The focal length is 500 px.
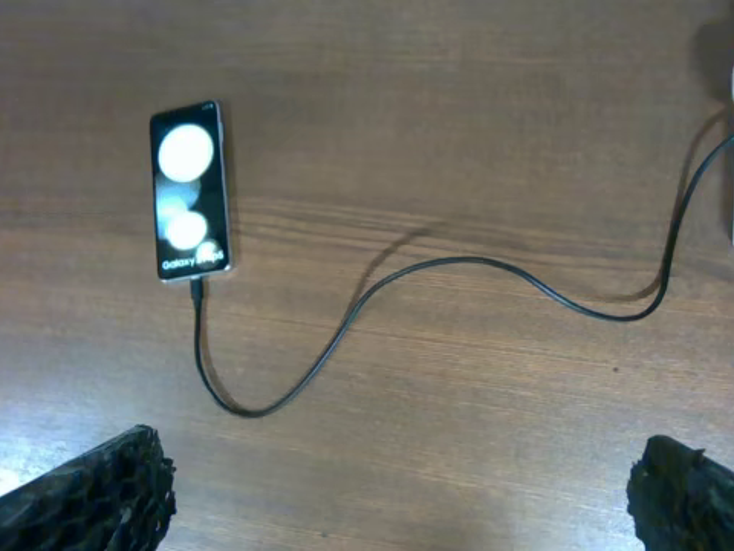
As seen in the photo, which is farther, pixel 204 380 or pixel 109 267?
pixel 109 267

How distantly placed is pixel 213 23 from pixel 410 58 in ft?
0.681

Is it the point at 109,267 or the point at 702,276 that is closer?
the point at 702,276

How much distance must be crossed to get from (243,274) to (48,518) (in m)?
0.387

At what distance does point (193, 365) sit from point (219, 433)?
6.4 centimetres

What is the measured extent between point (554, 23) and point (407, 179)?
0.191 m

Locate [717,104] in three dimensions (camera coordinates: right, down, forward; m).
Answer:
(0.286, -0.139, 0.380)

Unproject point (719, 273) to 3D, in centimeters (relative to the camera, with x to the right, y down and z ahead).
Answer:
(27.1, -0.2, 35.9)

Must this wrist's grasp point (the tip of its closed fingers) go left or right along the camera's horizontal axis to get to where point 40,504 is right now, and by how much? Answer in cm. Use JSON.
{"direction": "left", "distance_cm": 5.0}

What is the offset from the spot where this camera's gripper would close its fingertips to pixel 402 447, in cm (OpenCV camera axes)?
(2.2, 10.2, 29.7)

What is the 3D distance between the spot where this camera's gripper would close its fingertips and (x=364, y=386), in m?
0.318

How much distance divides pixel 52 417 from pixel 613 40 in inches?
23.54

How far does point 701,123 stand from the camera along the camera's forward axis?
38.1 centimetres

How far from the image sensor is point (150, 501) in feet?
0.307

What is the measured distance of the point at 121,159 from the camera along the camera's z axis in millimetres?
500

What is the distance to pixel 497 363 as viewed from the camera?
0.386 metres

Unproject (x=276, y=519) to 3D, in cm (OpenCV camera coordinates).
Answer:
(-7.2, 19.7, 40.6)

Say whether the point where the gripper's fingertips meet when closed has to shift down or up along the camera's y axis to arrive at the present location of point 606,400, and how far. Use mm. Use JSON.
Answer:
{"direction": "down", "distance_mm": 60}

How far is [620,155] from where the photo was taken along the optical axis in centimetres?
39.1

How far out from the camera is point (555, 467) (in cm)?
36.3

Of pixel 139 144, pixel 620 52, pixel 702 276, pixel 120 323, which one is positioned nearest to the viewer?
pixel 702 276

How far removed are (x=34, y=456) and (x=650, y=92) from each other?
0.623m

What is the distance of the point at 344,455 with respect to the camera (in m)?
0.401

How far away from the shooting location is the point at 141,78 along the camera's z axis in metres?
0.513

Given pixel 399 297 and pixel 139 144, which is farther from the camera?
pixel 139 144

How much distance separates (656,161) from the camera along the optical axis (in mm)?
384

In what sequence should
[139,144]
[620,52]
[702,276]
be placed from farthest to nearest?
[139,144] > [620,52] > [702,276]
